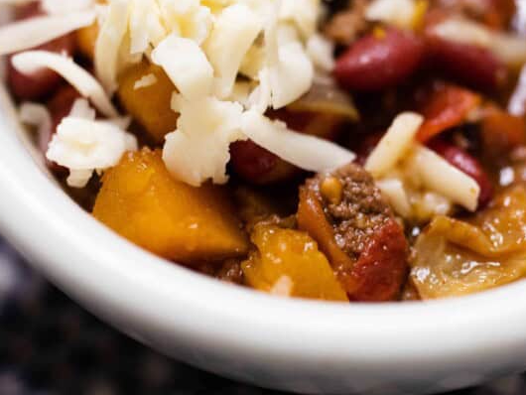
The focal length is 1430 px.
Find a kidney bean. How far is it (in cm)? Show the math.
Location: (379, 61)
Endpoints: (335, 76), (423, 44)
Size in the image = √((423 − 335)² + (76 − 44)²) = 94 px
Real size ≈ 1.5 cm
Distance = focal length × real size ÷ size in the image = 1430 × 1.5 ÷ 94 = 22.8 cm
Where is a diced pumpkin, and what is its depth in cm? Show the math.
Location: (168, 211)
Endpoints: (102, 180), (245, 249)
Size in the image = √((245 − 102)² + (249 − 180)²) = 159 px
Real size ≈ 2.2 cm
Distance = focal length × real size ÷ size in the image = 1430 × 2.2 ÷ 159 = 19.8 cm
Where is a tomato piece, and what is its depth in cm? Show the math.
Location: (379, 266)
Endpoints: (362, 301), (399, 225)
Size in the image = √((399 − 362)² + (301 − 225)²) = 85 px
Real size ≈ 1.2 cm
Distance = focal length × real size ÷ size in the image = 1430 × 1.2 ÷ 85 = 20.2 cm
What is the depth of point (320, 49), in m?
0.226
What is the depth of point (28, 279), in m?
0.246
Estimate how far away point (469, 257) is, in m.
0.208
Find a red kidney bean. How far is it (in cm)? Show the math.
Location: (270, 162)
Endpoints: (236, 174), (336, 115)
Size in the image = √((336 − 236)² + (174 − 115)²) = 116 px
Real size ≈ 1.7 cm
Distance = focal length × real size ÷ size in the image = 1430 × 1.7 ÷ 116 = 21.0 cm
